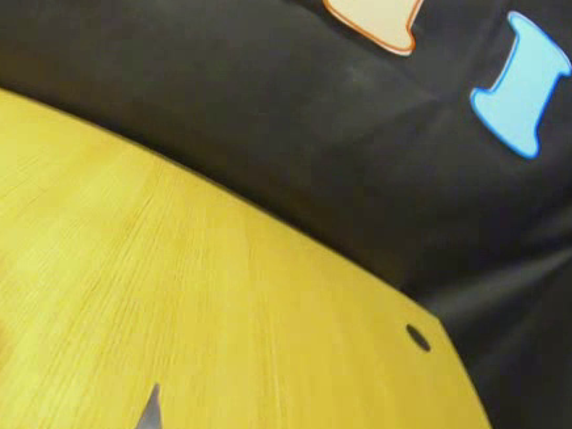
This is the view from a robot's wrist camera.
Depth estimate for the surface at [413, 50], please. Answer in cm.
53.3

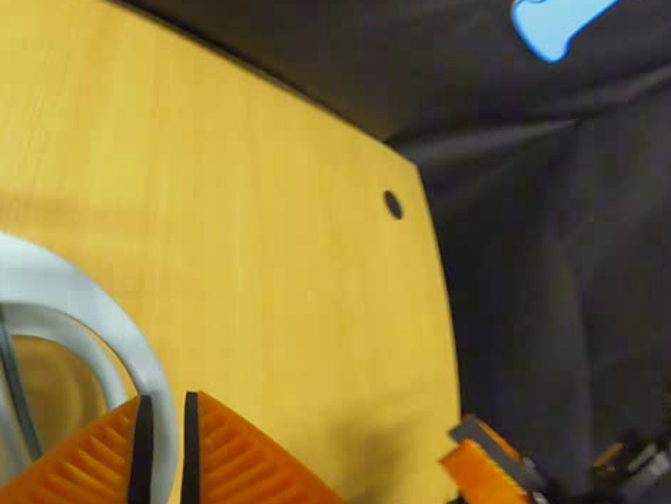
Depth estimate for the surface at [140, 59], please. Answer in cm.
42.9

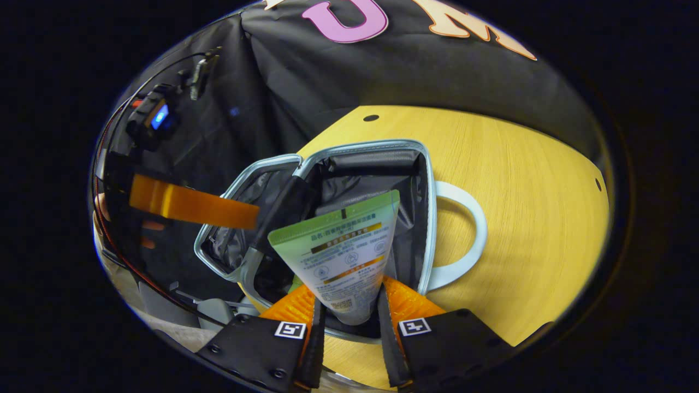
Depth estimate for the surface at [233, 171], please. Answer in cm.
63.5

